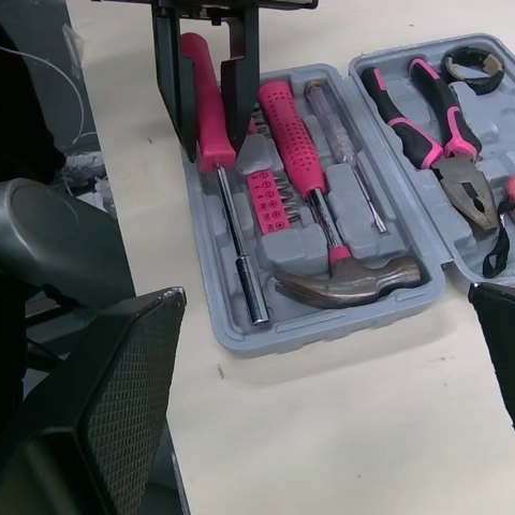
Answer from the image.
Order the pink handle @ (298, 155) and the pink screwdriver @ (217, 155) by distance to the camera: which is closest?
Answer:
The pink screwdriver.
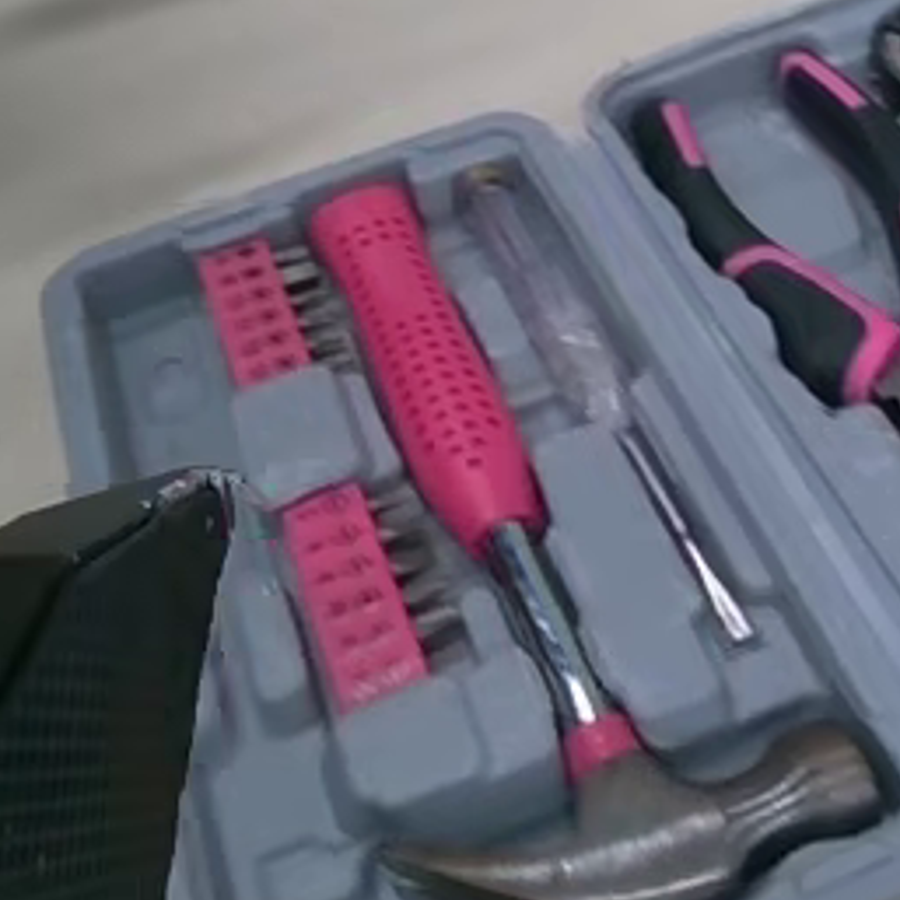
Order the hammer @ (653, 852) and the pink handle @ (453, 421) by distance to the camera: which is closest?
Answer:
The hammer.
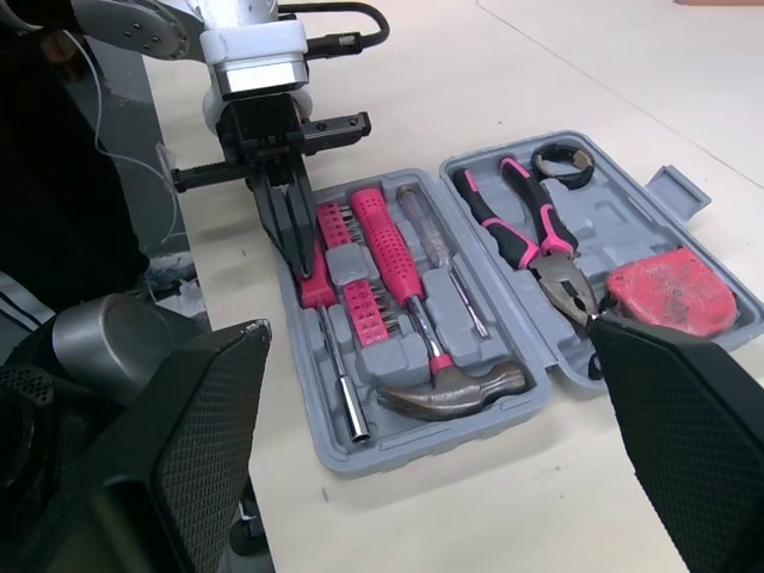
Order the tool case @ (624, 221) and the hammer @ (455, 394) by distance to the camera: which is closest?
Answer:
The hammer.
